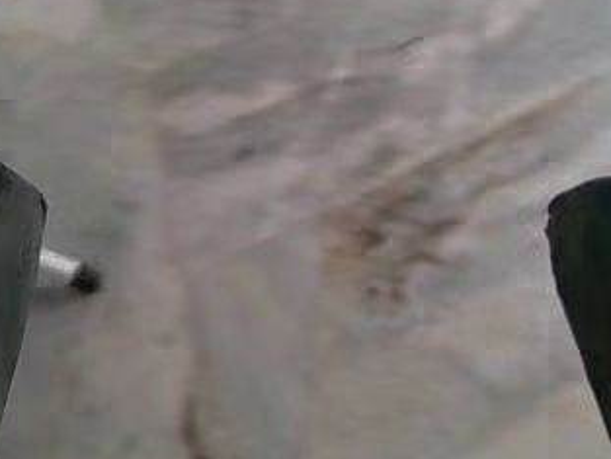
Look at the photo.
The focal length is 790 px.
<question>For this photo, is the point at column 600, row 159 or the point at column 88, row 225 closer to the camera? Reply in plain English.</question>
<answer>the point at column 88, row 225</answer>
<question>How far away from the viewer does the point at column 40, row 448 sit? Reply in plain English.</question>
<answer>It's 761 millimetres away.</answer>
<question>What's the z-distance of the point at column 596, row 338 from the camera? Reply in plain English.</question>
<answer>The point at column 596, row 338 sits about 95 millimetres away.</answer>
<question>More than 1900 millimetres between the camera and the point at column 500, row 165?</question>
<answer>nope</answer>
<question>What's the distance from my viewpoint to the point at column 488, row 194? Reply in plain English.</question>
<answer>Maybe 961 millimetres.</answer>
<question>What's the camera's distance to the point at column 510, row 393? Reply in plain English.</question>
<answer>Roughly 835 millimetres.</answer>
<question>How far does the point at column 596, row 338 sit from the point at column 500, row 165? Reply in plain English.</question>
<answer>It's about 919 millimetres.</answer>
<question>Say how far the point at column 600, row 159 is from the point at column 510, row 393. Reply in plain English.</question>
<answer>I'd say 345 millimetres.</answer>
